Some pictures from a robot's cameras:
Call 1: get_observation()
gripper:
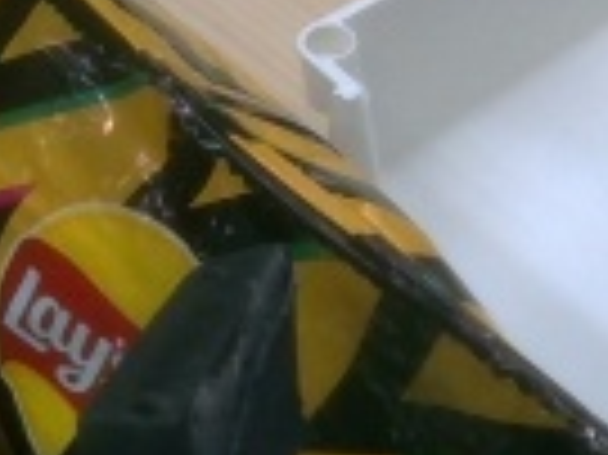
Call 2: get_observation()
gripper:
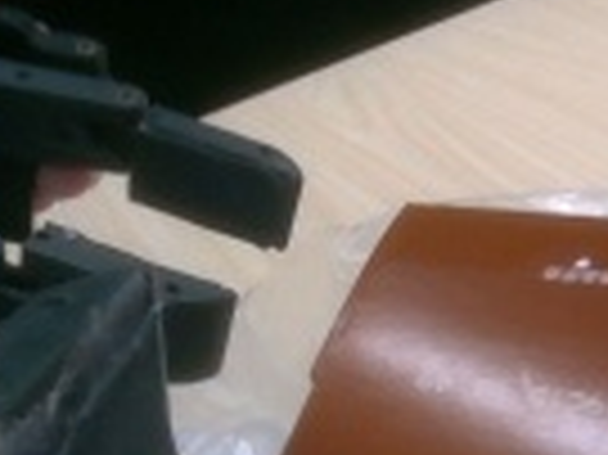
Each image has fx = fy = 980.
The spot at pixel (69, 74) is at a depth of 24.8 centimeters.
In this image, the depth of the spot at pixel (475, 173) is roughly 46.8 centimeters.
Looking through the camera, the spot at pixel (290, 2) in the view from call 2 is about 140.8 centimeters away.
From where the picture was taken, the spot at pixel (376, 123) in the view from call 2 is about 52.4 centimeters away.
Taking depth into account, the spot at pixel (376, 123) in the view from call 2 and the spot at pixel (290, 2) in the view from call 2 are 92.3 centimeters apart.
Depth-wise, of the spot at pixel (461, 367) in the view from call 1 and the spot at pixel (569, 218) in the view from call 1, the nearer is the spot at pixel (461, 367) in the view from call 1.
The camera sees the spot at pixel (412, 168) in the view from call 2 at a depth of 48.1 centimeters.
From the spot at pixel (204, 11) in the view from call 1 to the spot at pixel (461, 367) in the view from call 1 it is 38.1 centimeters.
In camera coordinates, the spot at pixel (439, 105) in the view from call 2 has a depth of 52.7 centimeters.
